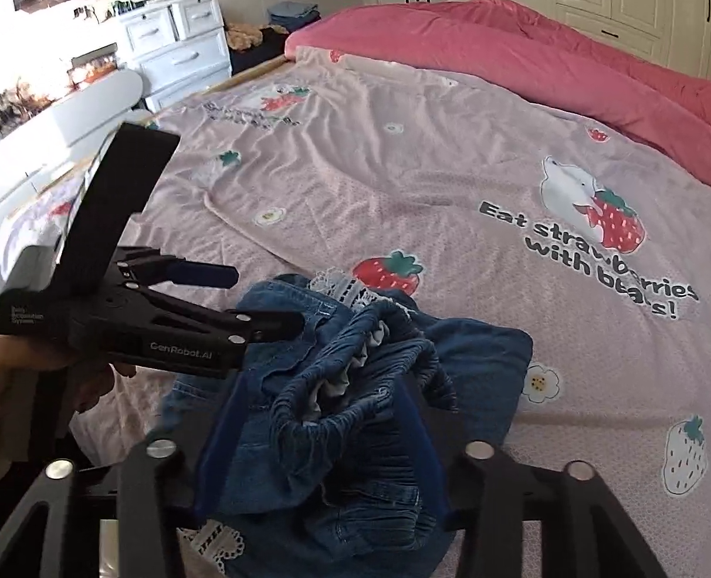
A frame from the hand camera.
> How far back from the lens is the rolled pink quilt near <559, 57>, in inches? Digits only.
19.9
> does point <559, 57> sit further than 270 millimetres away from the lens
yep
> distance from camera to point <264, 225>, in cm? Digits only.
36.5
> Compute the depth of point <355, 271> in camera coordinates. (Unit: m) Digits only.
0.315
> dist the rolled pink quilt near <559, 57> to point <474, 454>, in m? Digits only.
0.748
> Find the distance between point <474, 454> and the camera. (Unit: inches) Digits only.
2.9
